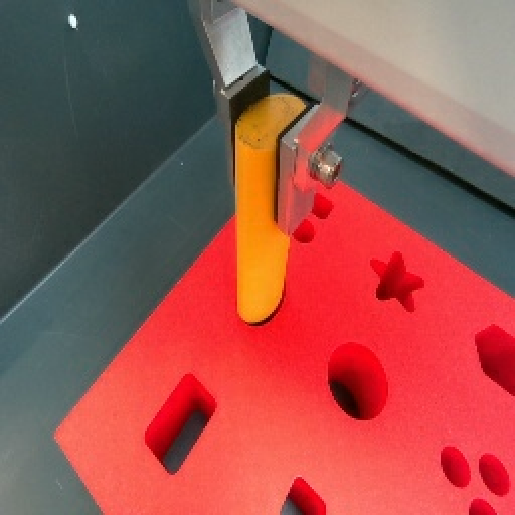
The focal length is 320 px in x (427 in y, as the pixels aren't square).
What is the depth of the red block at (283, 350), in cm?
20.5
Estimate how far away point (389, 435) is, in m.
0.17
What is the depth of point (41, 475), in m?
0.19
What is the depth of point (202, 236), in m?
0.29
